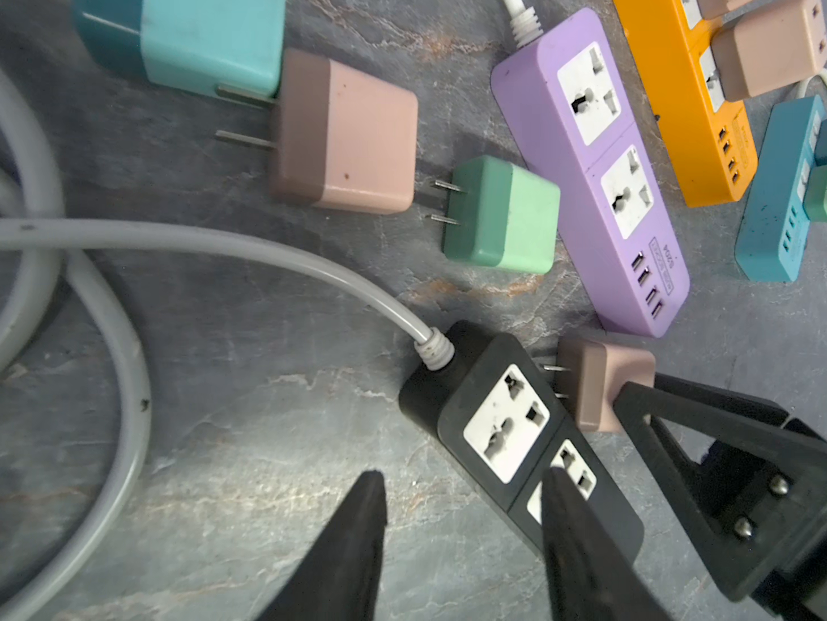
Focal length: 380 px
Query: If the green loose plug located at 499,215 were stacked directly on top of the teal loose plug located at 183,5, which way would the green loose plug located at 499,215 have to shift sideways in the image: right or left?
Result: Left
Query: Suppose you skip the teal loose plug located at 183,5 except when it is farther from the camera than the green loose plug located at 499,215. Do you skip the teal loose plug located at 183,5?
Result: Yes
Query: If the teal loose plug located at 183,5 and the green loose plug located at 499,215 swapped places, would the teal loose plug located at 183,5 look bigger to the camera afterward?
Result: No
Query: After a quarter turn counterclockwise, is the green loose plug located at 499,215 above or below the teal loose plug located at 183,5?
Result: Above
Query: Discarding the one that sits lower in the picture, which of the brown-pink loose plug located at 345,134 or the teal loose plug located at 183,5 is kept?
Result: The teal loose plug
